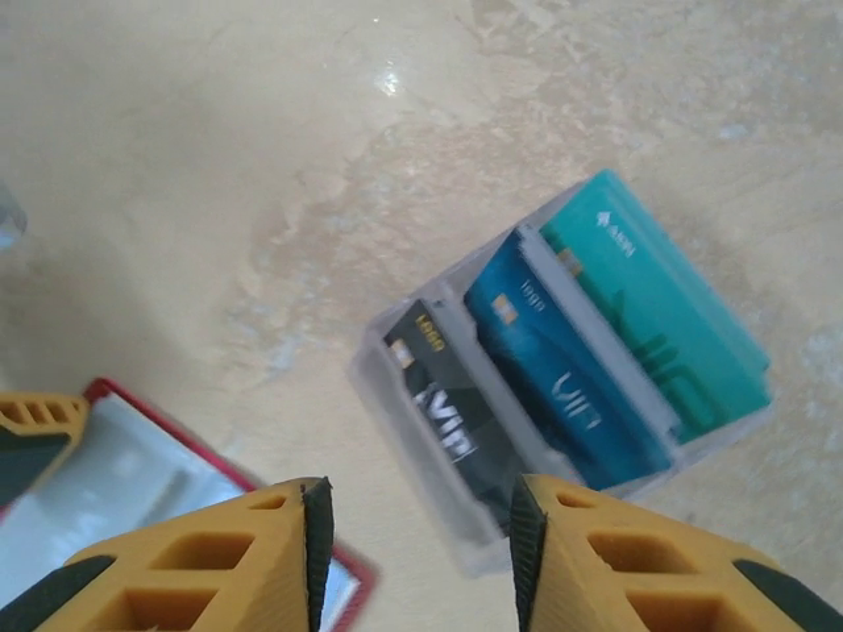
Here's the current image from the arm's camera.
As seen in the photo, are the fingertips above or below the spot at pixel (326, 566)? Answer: In the photo, the fingertips are above the spot at pixel (326, 566).
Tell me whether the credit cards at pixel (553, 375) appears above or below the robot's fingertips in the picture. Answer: In the picture, the credit cards at pixel (553, 375) is above the robot's fingertips.
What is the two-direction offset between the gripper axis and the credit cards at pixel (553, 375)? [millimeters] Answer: To line the gripper up with the credit cards at pixel (553, 375) in its own frame, it should move 46 mm right and 29 mm down.
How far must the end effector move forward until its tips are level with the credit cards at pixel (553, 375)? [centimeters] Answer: The credit cards at pixel (553, 375) is 8.4 cm ahead.
